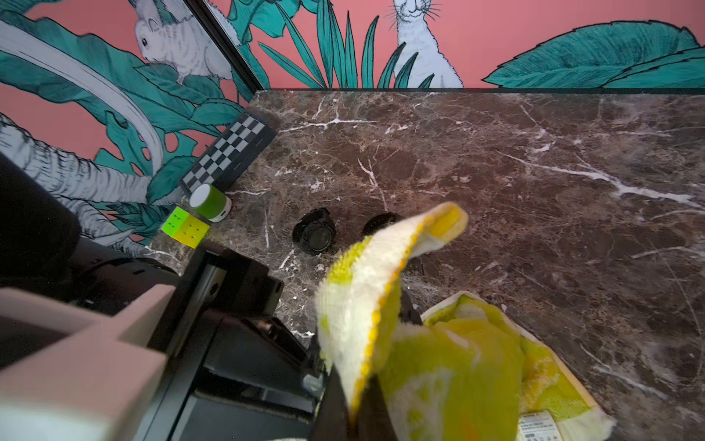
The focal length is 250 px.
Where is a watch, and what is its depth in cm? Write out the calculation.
Location: (315, 237)
Edges: (292, 242), (334, 224)
Size in pixels = √((334 - 292)² + (242 - 224)²) = 46 px
Actual size ≈ 7.2 cm
Distance from the camera = focal length · actual size / size in pixels = 250 · 7.2 / 46 = 39.1 cm
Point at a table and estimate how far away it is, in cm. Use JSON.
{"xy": [534, 191], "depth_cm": 32.7}
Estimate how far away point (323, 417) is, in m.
0.065
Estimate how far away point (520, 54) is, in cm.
39.3
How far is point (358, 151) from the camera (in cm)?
47.8
